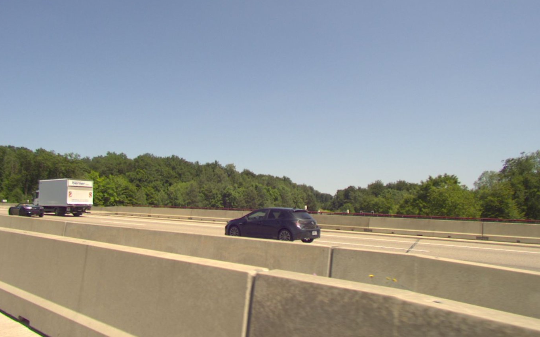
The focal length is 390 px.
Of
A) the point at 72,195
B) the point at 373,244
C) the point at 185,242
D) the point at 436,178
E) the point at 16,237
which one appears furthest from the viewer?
the point at 436,178

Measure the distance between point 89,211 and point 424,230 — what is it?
28.9 metres

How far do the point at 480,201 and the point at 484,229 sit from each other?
3569 cm

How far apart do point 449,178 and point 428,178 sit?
3.85 m

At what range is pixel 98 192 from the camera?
1380 inches

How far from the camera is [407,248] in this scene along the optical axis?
651 inches

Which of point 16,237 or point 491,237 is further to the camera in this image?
point 491,237

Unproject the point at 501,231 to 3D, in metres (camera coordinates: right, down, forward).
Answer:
(11.38, 3.08, 20.37)

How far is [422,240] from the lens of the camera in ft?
70.7

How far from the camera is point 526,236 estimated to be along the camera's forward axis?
1971cm

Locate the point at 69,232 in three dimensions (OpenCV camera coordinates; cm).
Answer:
(-399, 123, 750)

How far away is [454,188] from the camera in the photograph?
54299 mm

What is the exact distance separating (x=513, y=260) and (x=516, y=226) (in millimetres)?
7422

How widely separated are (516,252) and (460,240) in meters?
4.19

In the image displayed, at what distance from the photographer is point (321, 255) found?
12.9m

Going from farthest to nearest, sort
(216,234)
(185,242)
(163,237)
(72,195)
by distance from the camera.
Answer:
1. (72,195)
2. (216,234)
3. (163,237)
4. (185,242)

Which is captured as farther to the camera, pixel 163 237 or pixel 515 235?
pixel 515 235

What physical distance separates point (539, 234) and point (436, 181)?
4527cm

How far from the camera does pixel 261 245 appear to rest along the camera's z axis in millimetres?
15231

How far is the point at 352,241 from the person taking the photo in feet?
44.5

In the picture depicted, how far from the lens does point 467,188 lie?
53.1 meters

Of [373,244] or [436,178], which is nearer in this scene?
[373,244]

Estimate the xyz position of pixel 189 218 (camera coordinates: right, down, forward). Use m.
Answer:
(-7.09, 4.27, 34.12)
